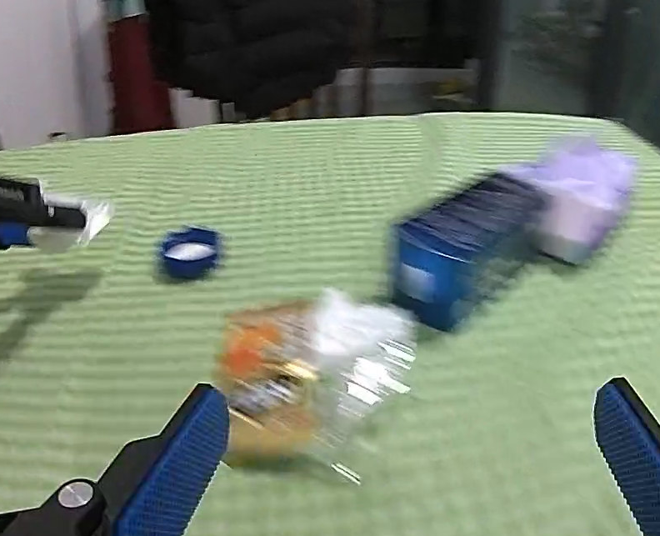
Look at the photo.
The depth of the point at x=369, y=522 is 222 mm.
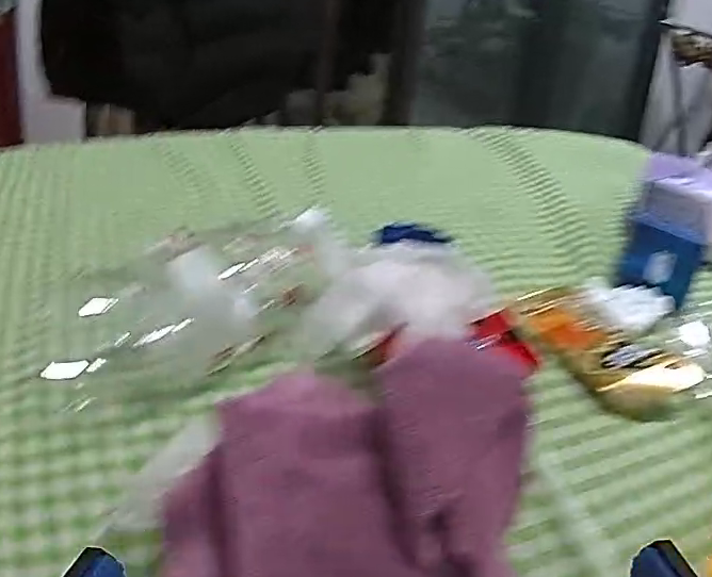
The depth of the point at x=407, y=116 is 2333 mm.
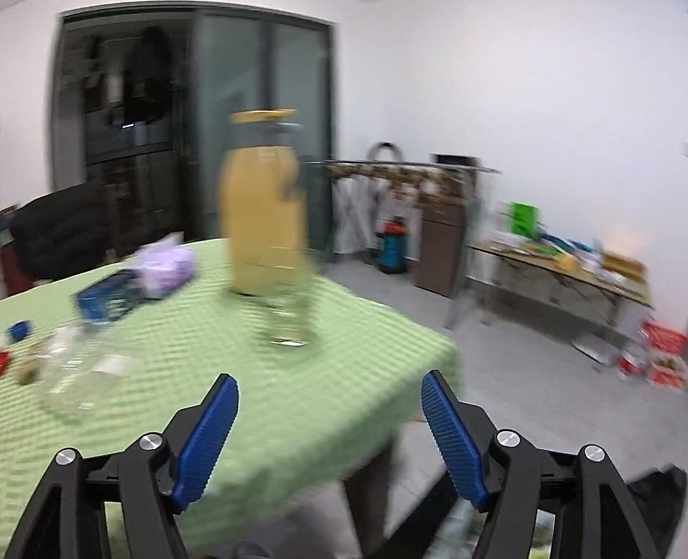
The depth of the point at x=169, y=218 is 3341 mm.
